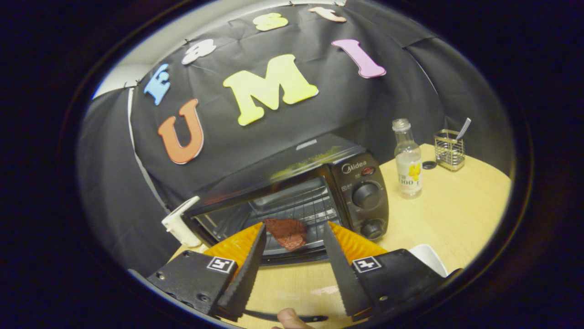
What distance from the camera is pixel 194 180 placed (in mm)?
637

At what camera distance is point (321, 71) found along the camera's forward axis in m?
0.502

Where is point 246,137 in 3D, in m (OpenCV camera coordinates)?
(-0.200, -0.143, 0.591)

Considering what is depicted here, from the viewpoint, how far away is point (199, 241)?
1.364ft

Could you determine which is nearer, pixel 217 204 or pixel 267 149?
pixel 217 204

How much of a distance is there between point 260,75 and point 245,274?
0.721 meters

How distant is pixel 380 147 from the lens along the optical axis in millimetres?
566

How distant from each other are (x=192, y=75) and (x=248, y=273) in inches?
36.71

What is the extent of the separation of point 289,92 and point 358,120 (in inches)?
12.48

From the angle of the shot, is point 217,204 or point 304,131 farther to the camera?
point 304,131

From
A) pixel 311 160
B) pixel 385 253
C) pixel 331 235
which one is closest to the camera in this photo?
pixel 385 253

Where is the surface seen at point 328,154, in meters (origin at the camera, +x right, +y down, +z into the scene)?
(0.048, -0.021, 0.197)

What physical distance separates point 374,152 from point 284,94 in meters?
0.475

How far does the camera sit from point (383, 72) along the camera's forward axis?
1.473 feet

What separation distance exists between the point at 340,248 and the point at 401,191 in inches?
11.96

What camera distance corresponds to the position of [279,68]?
0.513 m

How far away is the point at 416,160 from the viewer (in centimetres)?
22.5

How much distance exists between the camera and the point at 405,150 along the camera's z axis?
0.783 ft

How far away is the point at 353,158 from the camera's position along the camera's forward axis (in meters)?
0.157

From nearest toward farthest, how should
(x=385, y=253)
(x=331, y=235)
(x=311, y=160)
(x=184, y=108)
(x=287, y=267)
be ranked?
(x=385, y=253)
(x=331, y=235)
(x=311, y=160)
(x=287, y=267)
(x=184, y=108)

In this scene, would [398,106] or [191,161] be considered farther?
[191,161]

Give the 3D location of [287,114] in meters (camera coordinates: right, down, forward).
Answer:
(-0.023, -0.246, 0.562)

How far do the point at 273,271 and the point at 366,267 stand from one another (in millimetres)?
267
